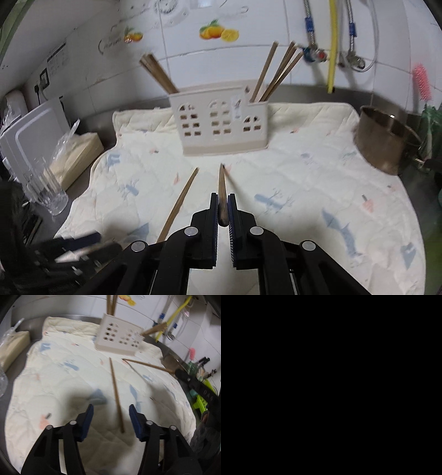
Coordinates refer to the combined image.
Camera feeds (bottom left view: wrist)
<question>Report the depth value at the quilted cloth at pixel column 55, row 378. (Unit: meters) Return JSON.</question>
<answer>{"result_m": 0.165}</answer>
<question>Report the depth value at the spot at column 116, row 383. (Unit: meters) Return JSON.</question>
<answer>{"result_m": 0.218}</answer>
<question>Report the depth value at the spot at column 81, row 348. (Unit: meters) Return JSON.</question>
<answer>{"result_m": 0.277}</answer>
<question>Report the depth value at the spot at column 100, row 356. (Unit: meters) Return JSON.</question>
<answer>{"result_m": 0.283}</answer>
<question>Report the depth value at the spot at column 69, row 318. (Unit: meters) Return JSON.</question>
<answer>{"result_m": 0.255}</answer>
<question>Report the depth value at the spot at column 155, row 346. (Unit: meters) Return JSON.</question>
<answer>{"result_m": 0.498}</answer>
